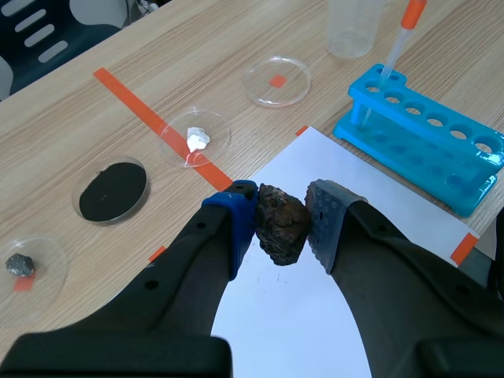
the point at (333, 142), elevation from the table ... 0.0 cm.
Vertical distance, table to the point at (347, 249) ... 18.1 cm.
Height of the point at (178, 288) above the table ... 21.7 cm.
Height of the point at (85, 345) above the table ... 23.9 cm.
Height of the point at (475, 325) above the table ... 22.0 cm.
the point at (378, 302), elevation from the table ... 18.9 cm.
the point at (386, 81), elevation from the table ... 7.2 cm.
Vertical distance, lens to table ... 29.2 cm.
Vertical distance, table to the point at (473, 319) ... 21.9 cm.
